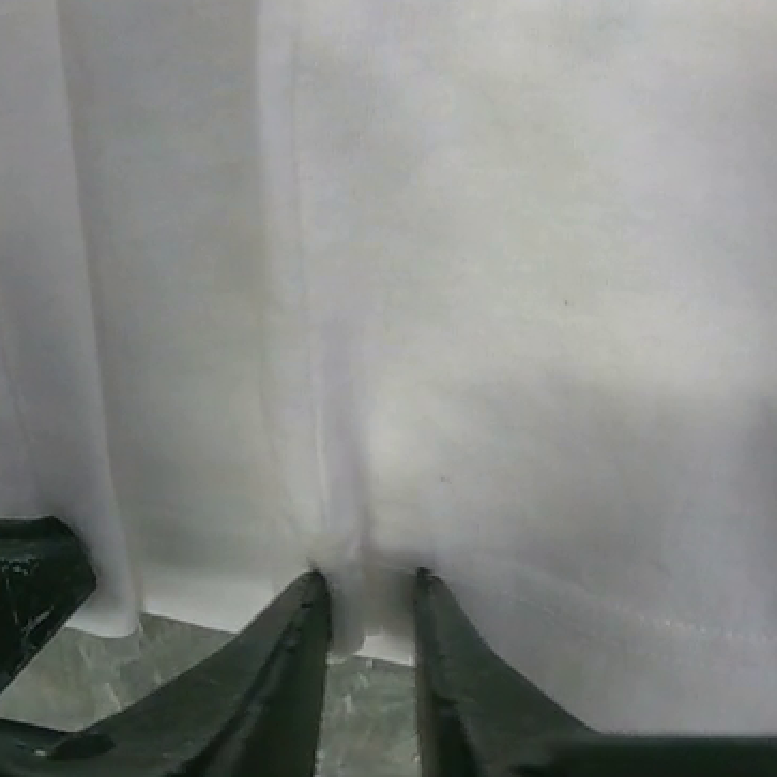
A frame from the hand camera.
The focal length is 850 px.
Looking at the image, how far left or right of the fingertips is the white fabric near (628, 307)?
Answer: 0.037 metres right
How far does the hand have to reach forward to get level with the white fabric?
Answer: 0.016 metres
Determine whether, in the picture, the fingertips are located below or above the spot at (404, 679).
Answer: above
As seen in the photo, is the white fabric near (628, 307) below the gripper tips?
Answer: no
